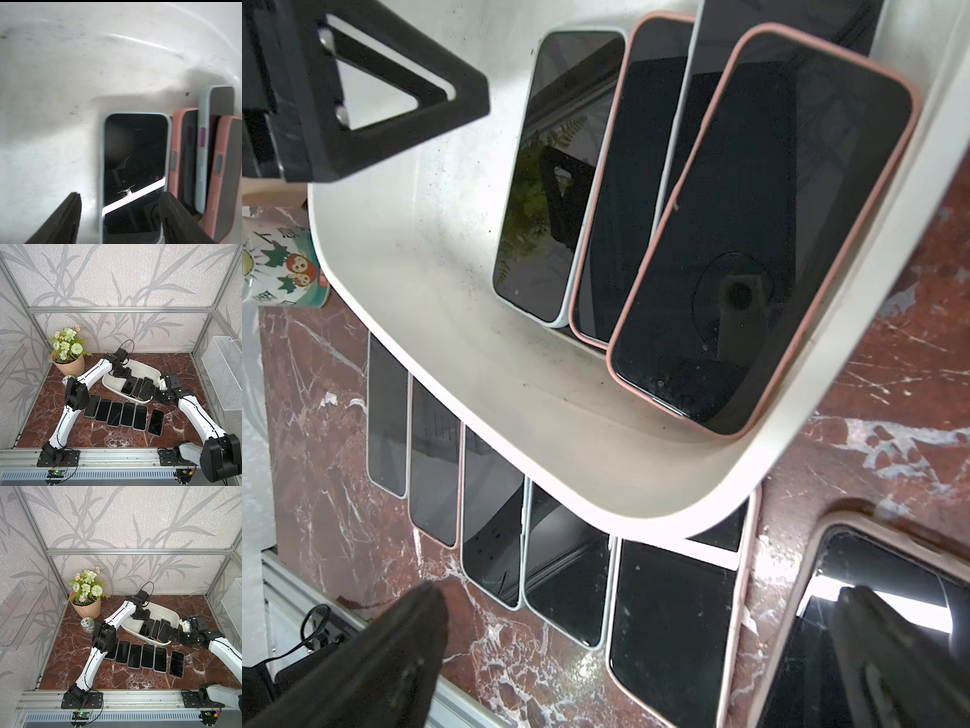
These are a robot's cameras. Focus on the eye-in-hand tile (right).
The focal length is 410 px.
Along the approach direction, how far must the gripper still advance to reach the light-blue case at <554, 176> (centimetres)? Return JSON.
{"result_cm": 19.6}
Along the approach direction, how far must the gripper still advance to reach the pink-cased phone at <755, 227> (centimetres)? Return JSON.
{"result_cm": 11.3}
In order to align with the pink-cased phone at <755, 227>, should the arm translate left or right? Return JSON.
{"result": "right"}
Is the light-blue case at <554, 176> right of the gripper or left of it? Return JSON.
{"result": "left"}
